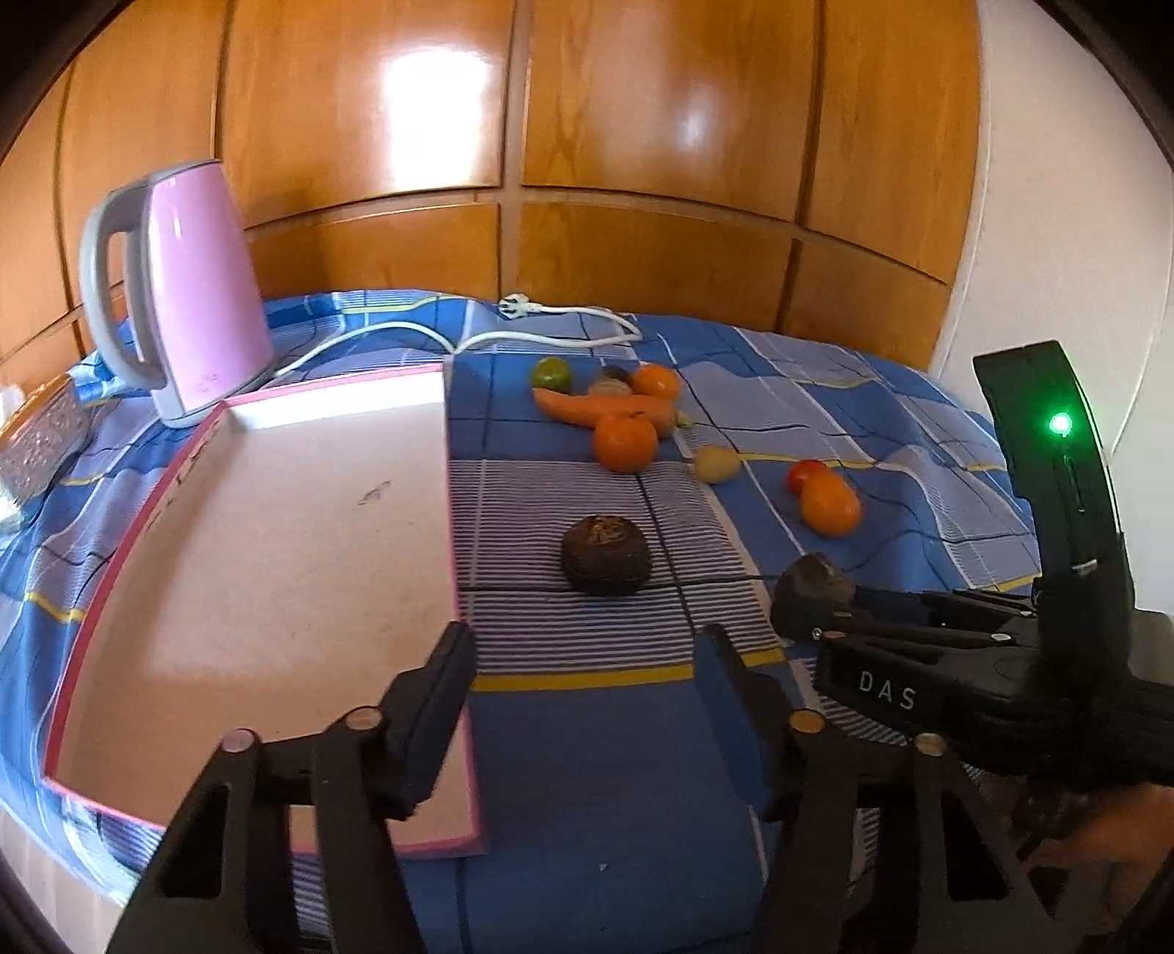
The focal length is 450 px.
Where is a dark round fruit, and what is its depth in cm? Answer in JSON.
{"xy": [605, 548], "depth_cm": 19.1}
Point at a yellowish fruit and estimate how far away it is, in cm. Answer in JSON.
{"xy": [715, 465], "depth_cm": 26.7}
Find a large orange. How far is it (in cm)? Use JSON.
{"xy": [829, 505], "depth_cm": 23.0}
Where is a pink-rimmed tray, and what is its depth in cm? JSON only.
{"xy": [279, 574], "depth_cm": 18.1}
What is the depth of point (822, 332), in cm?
59.0
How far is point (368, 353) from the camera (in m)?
0.360
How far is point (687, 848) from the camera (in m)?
0.113
